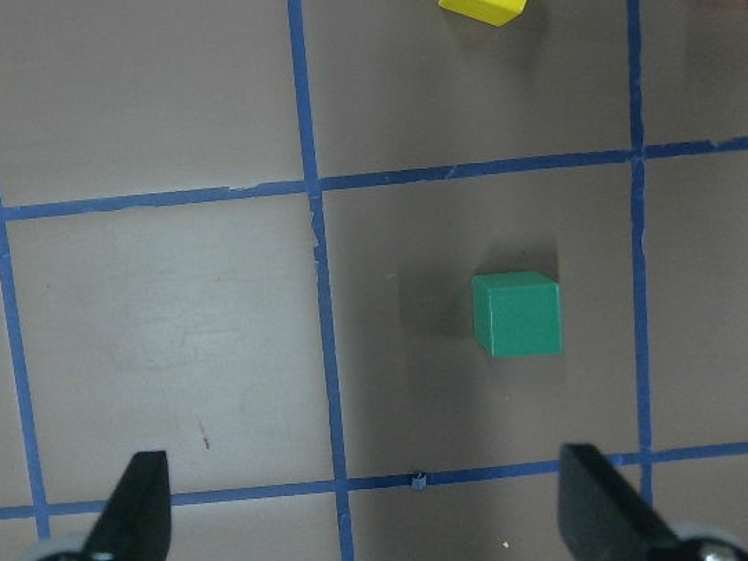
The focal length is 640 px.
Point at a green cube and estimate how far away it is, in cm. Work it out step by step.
Pixel: (516, 306)
Edges: (473, 316), (558, 312)
Size in pixels = sqrt((558 - 473)**2 + (316 - 312)**2) = 85 px
Real size ~ 6.0 cm
Distance from the camera = focal length * real size / size in pixels = 640 * 6.0 / 85 = 45.2 cm
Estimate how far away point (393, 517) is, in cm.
50.9
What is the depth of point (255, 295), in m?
0.49
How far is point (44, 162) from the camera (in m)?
0.48
